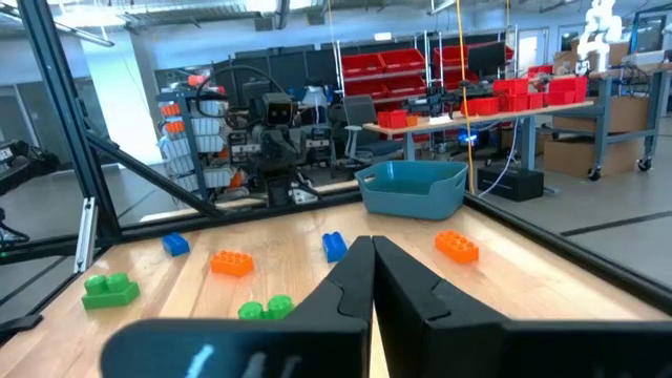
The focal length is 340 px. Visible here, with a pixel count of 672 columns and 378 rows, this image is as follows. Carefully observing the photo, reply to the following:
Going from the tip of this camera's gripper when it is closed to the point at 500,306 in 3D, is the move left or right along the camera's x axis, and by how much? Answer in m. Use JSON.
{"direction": "right", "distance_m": 0.170}

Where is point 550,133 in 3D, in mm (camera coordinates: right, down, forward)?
(2294, -617, 3618)

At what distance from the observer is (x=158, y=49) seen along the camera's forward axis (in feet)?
15.05

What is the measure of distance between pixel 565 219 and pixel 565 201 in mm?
399

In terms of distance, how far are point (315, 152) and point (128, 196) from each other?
3.69 m

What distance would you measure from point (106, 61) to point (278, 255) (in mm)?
5281

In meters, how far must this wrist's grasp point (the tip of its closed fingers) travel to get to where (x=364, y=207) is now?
0.63

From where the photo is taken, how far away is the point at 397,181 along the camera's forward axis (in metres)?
0.77

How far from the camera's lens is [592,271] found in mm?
404

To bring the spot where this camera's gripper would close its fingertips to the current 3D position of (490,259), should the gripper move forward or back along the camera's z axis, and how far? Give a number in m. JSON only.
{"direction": "forward", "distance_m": 0.357}

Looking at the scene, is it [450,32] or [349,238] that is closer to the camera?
[349,238]

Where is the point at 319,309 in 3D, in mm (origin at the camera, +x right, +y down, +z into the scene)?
(-3, 21, 61)

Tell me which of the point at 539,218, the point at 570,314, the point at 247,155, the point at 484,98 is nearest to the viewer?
the point at 570,314

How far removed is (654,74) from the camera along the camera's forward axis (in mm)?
3058

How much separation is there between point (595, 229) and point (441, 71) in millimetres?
2774

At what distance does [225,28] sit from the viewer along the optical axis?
463.6 centimetres

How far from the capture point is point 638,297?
0.35 meters

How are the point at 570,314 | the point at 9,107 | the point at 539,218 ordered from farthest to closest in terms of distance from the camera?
the point at 9,107 > the point at 539,218 > the point at 570,314

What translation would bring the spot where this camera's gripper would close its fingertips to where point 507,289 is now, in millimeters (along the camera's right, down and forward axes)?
(192, 98, 291)

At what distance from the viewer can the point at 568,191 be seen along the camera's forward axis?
9.662 feet

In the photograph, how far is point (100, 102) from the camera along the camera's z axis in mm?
4565

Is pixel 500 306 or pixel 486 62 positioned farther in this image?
pixel 486 62

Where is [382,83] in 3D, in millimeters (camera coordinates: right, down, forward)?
(578, -1374, 4321)

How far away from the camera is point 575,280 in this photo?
39.7 cm

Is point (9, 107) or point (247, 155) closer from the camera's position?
point (247, 155)

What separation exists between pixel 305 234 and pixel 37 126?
17.120 ft

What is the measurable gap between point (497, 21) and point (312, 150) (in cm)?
520.3
